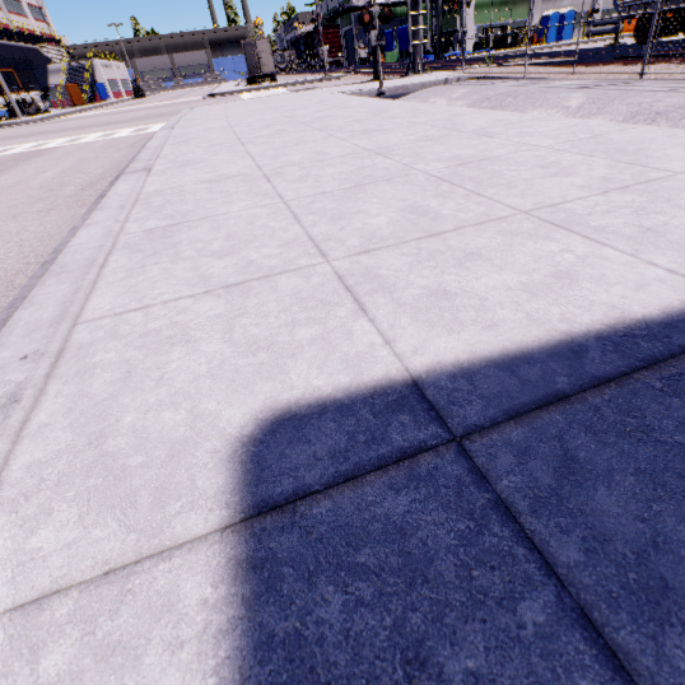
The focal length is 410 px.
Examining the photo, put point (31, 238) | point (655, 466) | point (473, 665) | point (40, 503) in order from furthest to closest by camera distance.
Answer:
point (31, 238), point (40, 503), point (655, 466), point (473, 665)

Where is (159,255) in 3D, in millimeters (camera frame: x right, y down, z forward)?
(-1152, -560, 2640)

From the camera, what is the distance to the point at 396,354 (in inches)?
57.2

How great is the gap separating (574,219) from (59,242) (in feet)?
14.8

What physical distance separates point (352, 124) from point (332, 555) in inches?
278

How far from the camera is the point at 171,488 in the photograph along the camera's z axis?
3.71 feet

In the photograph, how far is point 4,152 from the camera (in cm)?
1309

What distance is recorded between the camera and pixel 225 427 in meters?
1.29

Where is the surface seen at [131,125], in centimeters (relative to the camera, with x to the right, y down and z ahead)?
(-823, -856, 1619)

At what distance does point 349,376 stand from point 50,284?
2.02 meters

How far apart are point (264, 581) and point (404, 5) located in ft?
225

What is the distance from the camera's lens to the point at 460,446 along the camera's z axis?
3.57 feet

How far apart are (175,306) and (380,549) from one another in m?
1.56

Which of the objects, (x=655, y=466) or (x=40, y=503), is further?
(x=40, y=503)

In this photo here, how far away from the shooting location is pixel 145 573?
951 mm

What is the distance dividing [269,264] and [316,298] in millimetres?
548

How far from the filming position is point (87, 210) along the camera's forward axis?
4.76 m

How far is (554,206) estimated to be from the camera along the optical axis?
240cm

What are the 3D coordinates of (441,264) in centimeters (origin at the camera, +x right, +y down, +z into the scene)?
(49, -39, 198)

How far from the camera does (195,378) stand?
151cm

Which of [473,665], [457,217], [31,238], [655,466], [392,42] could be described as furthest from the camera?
[392,42]

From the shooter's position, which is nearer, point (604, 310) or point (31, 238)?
point (604, 310)
